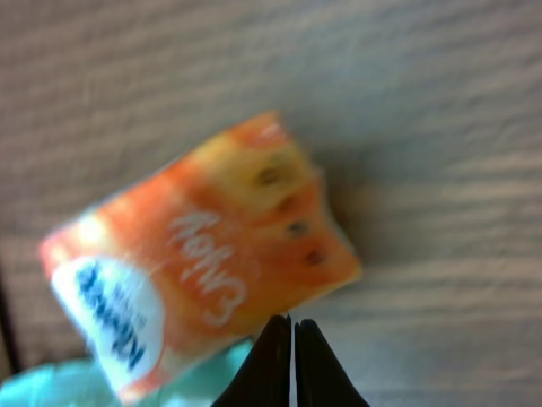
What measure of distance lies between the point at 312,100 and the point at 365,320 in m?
0.07

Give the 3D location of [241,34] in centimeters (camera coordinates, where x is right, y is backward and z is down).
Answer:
(-0.9, -11.4, -5.3)

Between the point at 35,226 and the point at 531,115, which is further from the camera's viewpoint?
the point at 35,226

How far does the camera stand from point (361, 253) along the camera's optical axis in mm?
117

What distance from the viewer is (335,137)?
0.11m

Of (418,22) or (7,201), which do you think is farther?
(7,201)

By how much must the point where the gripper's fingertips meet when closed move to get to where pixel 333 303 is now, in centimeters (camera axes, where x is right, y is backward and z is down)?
(1.5, -2.5, -0.2)

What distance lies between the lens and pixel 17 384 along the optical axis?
124 mm

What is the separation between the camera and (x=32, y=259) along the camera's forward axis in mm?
130

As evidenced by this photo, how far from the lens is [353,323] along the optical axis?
0.392 ft

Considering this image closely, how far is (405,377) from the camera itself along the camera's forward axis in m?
0.12

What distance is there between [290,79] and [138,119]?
5.1 centimetres

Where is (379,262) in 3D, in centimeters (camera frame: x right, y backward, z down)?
(3.5, -11.7, 1.9)

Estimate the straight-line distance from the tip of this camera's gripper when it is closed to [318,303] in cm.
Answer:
2.8

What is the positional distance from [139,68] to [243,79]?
0.111ft

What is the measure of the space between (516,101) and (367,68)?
0.153 ft

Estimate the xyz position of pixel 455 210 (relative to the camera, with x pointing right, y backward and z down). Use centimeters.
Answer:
(5.8, -11.2, 0.2)

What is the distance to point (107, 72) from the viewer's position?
12.1 centimetres

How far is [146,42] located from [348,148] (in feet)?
0.24

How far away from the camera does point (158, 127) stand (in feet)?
0.40

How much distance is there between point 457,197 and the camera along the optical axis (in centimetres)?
11.1

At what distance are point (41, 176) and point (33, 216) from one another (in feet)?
0.05

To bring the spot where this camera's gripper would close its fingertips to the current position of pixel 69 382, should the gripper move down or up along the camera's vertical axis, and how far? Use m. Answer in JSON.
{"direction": "down", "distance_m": 0.024}

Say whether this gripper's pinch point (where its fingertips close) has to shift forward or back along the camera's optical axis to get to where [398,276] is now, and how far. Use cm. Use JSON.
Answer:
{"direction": "forward", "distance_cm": 2.2}

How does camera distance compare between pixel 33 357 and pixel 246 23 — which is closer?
pixel 246 23
